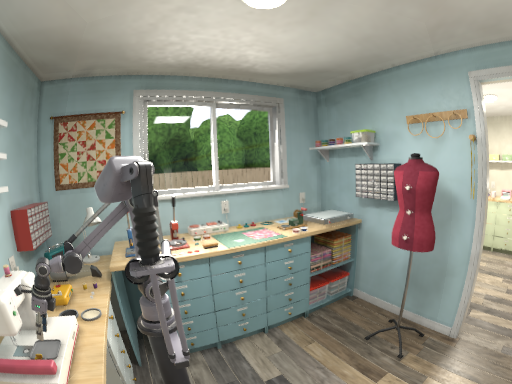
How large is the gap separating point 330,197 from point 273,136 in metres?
0.937

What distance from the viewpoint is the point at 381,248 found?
2.149 m

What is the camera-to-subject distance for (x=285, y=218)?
8.567ft

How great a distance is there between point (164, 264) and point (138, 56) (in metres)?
1.778

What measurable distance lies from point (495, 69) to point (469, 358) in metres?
2.107

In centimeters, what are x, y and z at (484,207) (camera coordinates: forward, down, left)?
(124.7, 11.0, -162.2)

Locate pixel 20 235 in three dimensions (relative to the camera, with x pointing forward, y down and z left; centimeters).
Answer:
(104.3, 26.9, 145.9)

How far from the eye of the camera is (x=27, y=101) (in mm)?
1219

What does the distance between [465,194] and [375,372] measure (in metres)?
1.442

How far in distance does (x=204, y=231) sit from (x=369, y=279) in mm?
1714

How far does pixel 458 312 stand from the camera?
1.377 meters

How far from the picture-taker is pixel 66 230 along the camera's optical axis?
65.24 inches

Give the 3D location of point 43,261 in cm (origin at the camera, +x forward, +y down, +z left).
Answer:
(51.2, 19.8, 60.7)

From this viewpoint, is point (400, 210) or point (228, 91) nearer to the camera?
point (400, 210)

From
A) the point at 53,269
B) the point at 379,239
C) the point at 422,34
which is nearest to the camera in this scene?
the point at 53,269

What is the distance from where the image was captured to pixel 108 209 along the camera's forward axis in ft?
6.013

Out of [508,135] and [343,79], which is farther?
[508,135]

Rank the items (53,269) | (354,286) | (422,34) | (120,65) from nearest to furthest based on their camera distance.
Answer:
(53,269) < (422,34) < (120,65) < (354,286)

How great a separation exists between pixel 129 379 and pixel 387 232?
234.9 centimetres

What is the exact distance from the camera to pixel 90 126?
169.6 cm

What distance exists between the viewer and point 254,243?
178.8 centimetres

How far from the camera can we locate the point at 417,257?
1793 mm
